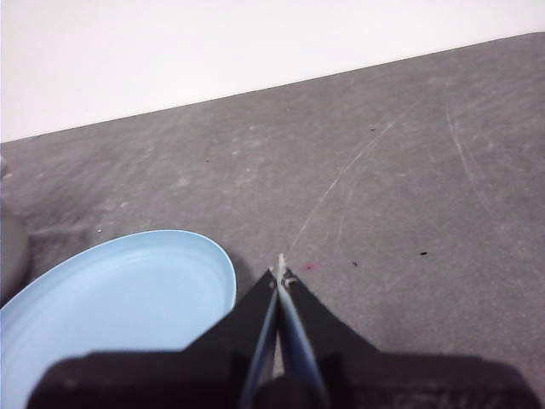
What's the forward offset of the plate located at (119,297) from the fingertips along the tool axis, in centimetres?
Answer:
16 centimetres.
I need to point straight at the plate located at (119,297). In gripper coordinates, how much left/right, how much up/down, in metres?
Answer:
0.13 metres to the left, then 0.12 metres down.
